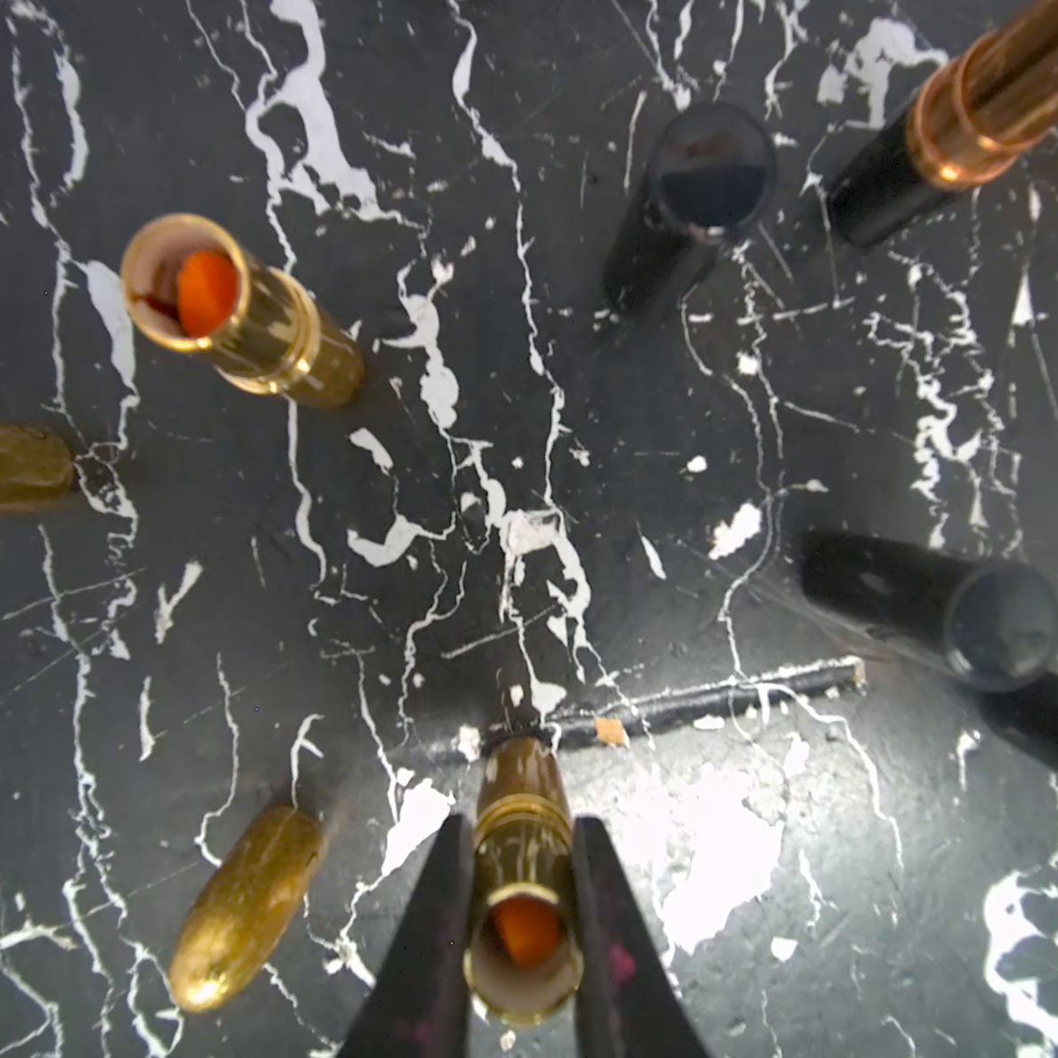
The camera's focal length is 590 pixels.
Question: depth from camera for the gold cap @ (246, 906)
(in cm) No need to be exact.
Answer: 11

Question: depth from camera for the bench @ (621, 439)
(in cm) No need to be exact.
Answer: 14

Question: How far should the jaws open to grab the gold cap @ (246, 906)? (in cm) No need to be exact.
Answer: 2

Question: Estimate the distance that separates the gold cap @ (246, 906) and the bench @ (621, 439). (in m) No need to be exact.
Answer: 0.12

